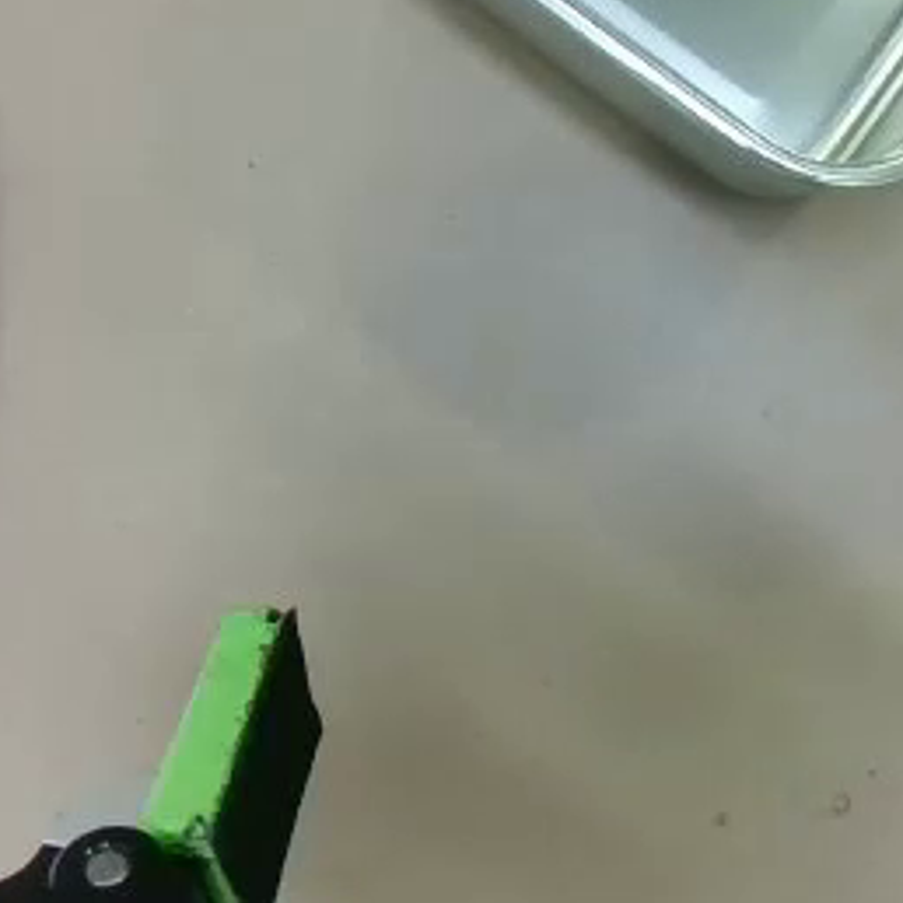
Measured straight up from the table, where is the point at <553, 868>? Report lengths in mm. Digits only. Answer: 0
